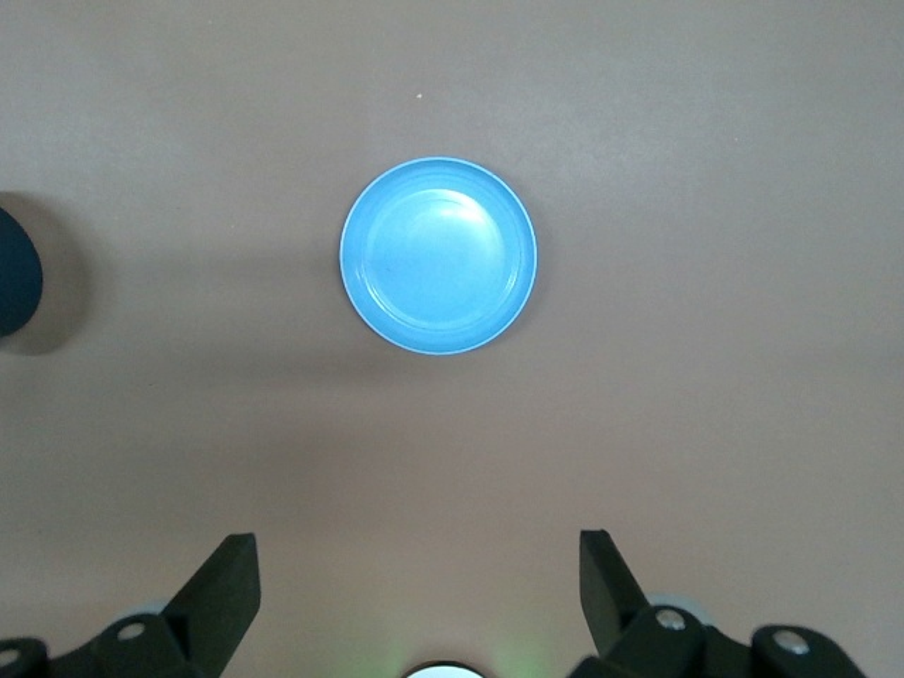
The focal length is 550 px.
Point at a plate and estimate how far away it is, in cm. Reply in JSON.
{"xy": [438, 250], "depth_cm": 55.8}
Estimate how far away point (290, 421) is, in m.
0.620
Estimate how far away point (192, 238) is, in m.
0.568
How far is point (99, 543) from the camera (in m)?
0.667
